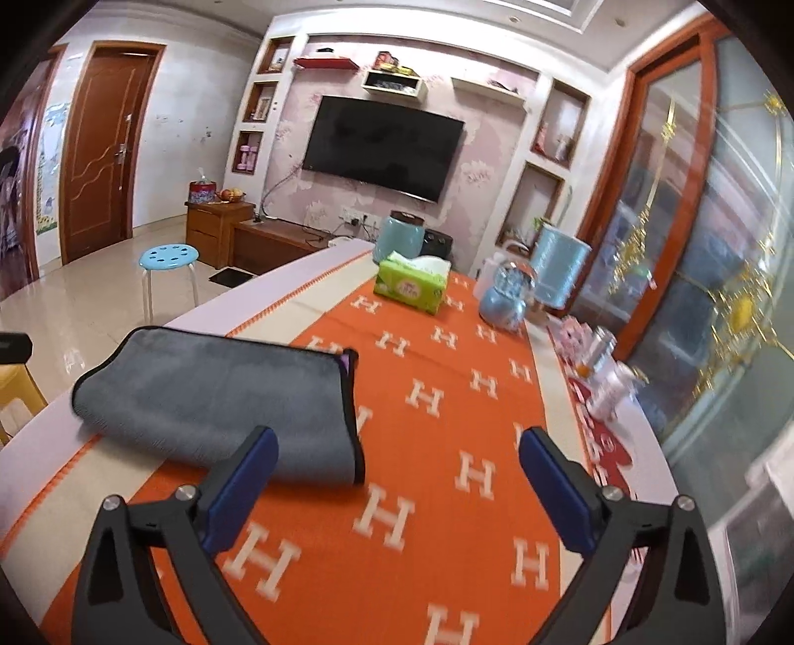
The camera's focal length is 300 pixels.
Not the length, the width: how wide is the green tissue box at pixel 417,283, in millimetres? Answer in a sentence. Side to side, the width of the green tissue box at pixel 417,283 is about 134 millimetres.
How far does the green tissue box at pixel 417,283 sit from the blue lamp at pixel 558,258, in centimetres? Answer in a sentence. The blue lamp at pixel 558,258 and the green tissue box at pixel 417,283 are 38.0 centimetres apart.
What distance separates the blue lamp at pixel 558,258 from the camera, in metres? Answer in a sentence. The range from the camera to the blue lamp at pixel 558,258 is 0.657 metres.
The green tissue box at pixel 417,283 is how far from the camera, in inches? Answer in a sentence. The distance from the camera to the green tissue box at pixel 417,283 is 22.7 inches.
